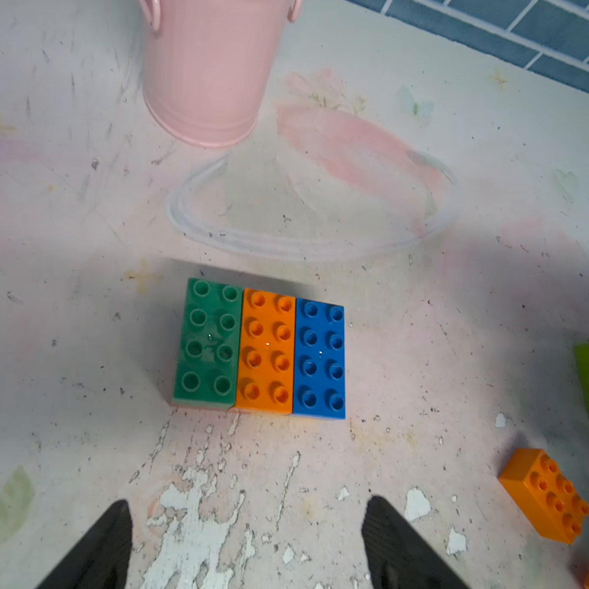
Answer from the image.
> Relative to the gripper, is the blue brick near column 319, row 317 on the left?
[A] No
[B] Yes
A
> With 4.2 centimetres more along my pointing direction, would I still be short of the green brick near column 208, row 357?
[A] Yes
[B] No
A
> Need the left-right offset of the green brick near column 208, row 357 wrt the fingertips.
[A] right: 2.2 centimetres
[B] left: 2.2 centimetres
B
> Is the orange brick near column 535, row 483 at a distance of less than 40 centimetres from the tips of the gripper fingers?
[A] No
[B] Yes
B
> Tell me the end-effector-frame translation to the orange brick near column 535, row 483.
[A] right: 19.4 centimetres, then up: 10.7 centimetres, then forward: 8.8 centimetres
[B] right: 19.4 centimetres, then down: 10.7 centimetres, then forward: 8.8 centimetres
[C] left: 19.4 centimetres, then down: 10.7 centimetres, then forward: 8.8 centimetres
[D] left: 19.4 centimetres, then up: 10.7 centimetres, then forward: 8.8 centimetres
B
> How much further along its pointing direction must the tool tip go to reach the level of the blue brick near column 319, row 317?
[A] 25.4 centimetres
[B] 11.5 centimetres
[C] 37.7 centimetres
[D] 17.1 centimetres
B
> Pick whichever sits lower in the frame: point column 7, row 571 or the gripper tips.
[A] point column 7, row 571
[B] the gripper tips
A
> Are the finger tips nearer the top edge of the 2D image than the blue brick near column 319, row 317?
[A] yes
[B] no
B
